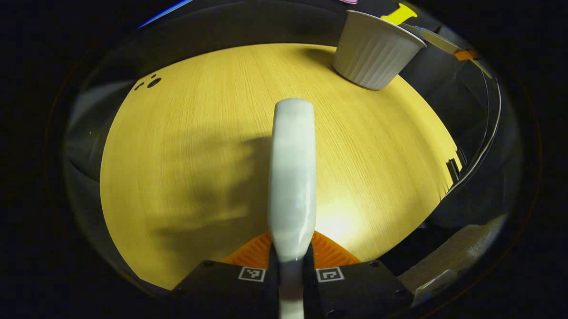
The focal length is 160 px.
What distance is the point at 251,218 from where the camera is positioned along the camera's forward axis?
14.6 cm

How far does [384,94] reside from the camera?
255 mm

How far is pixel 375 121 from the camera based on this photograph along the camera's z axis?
216 mm

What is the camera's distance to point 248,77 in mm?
221

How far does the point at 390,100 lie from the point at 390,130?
106 millimetres

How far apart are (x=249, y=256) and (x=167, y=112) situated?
9.91 inches

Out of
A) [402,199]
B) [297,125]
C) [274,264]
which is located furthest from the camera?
[402,199]

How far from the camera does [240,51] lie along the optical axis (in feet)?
0.858

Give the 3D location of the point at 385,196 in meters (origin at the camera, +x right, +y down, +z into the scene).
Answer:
(0.139, 0.057, 0.170)

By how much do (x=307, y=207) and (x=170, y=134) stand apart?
0.207m

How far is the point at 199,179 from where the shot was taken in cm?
15.4

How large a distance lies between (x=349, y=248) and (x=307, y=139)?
15.3cm

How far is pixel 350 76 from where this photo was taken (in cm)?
23.8

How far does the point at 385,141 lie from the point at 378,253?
19.3 cm

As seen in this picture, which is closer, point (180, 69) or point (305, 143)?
point (305, 143)

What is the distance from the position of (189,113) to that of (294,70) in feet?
0.674

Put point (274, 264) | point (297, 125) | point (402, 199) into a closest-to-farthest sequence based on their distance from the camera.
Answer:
1. point (274, 264)
2. point (297, 125)
3. point (402, 199)

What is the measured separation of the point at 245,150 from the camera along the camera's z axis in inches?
6.79

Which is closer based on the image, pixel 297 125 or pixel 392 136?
pixel 297 125

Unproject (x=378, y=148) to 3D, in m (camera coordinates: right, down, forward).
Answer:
(0.141, -0.020, 0.196)

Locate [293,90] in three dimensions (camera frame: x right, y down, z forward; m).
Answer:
(0.015, -0.123, 0.217)

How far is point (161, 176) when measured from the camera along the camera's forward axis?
0.148m
